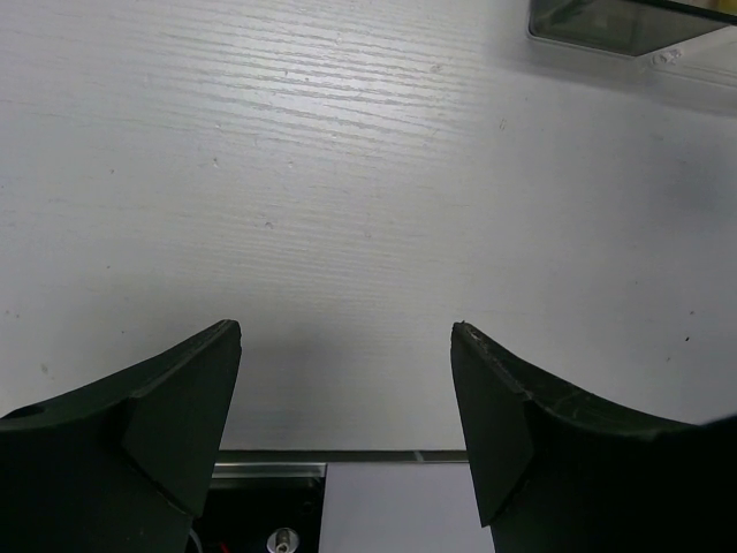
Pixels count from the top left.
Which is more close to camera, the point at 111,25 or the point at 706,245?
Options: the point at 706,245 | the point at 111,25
the point at 111,25

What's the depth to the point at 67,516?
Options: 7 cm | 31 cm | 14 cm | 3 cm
7 cm

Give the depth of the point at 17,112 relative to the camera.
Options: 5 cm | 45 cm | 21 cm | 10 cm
21 cm

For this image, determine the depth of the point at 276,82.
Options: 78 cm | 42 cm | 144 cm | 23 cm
23 cm

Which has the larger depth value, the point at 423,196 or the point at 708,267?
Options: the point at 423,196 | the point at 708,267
the point at 708,267

